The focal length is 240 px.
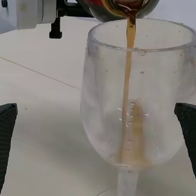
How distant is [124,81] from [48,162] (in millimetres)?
189

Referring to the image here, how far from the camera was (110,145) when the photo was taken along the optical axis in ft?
0.52

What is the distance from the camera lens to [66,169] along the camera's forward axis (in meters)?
0.28

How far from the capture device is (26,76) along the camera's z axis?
475 millimetres

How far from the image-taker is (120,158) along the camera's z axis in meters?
0.16

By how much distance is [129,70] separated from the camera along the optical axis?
0.13 m

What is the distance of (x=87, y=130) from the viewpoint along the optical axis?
0.542 ft

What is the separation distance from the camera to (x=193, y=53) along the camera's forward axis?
13.6cm

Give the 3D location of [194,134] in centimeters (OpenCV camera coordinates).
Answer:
(3.6, 1.4, 9.4)

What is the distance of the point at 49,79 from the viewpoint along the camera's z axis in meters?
0.46

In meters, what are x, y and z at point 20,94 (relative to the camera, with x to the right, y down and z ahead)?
(-0.141, -0.006, 0.415)

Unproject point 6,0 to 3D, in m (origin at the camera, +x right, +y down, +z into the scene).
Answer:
(-0.064, -0.068, 0.156)

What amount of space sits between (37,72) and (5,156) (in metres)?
0.42

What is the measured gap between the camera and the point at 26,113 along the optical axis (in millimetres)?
367
